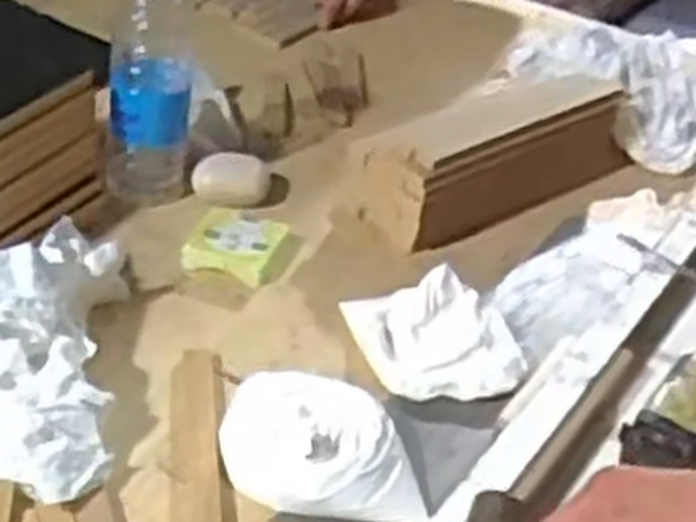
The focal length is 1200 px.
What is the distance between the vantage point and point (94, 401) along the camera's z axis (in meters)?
0.714

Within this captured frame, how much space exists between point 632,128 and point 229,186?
368 mm

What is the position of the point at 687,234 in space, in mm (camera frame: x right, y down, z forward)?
(248, -19, 917)

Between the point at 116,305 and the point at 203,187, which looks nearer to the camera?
the point at 116,305

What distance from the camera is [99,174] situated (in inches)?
36.26

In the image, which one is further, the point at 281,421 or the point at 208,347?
the point at 208,347

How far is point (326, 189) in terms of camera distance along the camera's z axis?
1.007 m

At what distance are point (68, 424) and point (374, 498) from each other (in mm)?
184

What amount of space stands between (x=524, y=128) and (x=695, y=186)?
0.667ft

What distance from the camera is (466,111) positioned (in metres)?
0.982

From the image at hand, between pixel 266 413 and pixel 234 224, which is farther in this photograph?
pixel 234 224

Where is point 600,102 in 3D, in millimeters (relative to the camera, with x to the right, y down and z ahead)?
(206, -130, 1023)

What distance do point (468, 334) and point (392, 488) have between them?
0.524 ft

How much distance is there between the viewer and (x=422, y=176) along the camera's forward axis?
911 millimetres

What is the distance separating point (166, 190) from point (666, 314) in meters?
0.394

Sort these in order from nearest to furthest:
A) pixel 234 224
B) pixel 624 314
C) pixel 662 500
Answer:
pixel 662 500 → pixel 624 314 → pixel 234 224

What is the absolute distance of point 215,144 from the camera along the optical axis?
3.307 feet

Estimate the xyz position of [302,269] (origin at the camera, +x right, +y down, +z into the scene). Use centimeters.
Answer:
(-3.6, 0.7, 92.0)

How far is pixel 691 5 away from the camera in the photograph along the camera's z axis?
8.535ft

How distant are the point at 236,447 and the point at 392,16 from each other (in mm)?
695

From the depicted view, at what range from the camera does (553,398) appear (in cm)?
74.3

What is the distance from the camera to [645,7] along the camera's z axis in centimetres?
246.6

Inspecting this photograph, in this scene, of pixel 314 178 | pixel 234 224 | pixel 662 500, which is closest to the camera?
pixel 662 500
